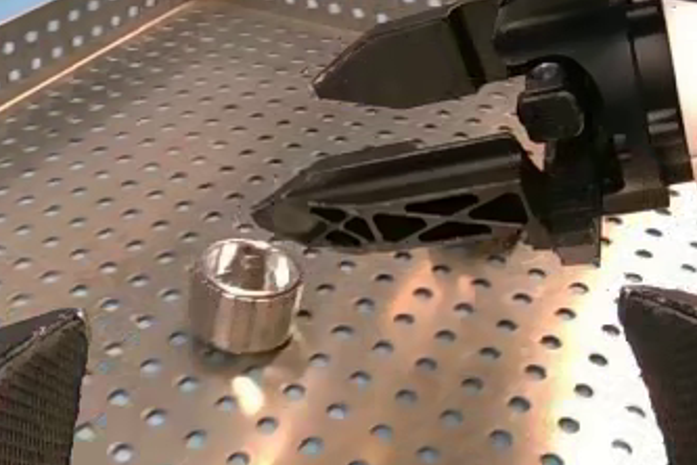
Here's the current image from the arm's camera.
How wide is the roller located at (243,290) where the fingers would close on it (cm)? roughly 3.5 centimeters
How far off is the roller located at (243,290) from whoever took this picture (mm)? roughly 257 millimeters
